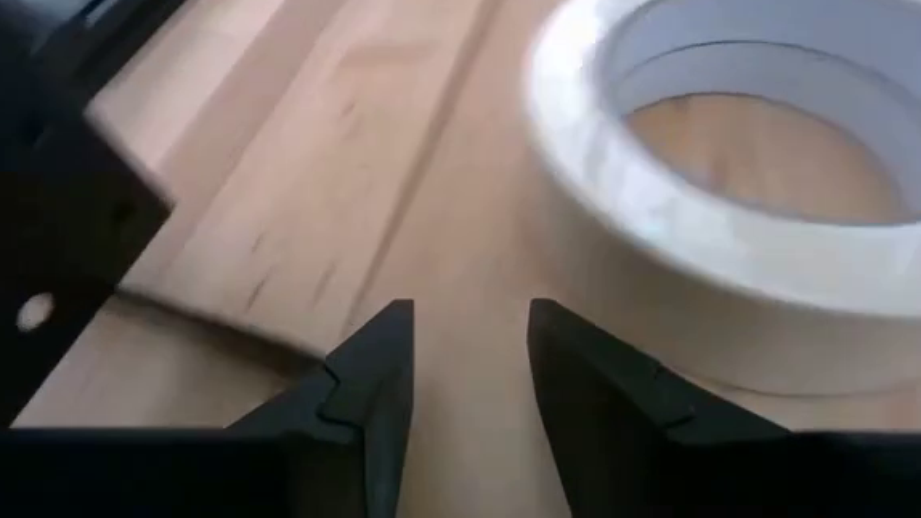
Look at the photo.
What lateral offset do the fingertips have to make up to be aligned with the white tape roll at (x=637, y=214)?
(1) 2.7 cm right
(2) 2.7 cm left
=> (1) 2.7 cm right
